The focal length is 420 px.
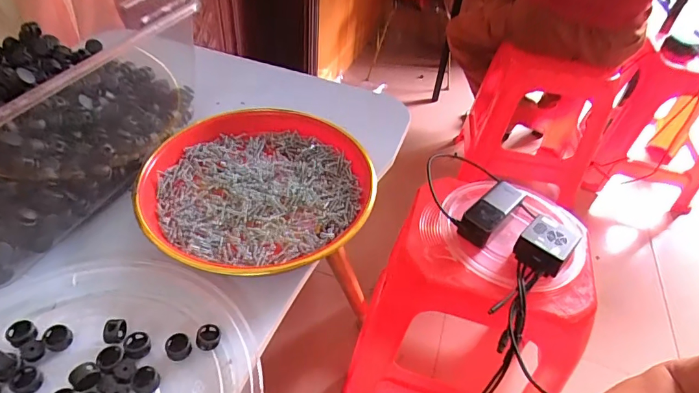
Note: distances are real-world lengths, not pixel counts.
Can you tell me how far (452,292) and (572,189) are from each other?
1.005 metres

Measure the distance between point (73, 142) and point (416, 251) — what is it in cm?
49.2

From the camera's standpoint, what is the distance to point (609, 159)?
1.503 metres

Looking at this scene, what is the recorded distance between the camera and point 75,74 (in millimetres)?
289

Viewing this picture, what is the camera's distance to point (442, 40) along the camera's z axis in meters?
2.441

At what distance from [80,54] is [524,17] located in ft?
3.721

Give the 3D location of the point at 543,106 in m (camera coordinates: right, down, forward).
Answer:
(0.768, -0.359, 1.678)

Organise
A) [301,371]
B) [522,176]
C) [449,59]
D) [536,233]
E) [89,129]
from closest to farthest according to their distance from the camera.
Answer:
[89,129] → [536,233] → [301,371] → [522,176] → [449,59]

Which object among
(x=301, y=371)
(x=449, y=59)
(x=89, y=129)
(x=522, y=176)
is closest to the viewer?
(x=89, y=129)

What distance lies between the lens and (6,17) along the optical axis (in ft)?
1.598

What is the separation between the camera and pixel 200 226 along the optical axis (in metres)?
0.381

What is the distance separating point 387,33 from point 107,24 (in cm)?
167.6

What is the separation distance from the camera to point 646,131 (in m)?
1.501

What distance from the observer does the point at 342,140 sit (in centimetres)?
46.5

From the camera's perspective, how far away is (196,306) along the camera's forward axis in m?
0.332

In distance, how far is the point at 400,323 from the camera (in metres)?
0.710

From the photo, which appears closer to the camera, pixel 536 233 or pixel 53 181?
pixel 53 181

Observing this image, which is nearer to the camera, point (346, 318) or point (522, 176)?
point (346, 318)

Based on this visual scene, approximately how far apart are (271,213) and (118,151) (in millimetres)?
149

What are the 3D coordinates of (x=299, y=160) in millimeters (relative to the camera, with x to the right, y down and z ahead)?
(-53, -38, 453)

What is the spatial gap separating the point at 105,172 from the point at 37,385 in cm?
17.8

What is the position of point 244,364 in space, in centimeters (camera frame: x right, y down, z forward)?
(-7.5, 12.1, 30.4)

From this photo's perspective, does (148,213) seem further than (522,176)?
No
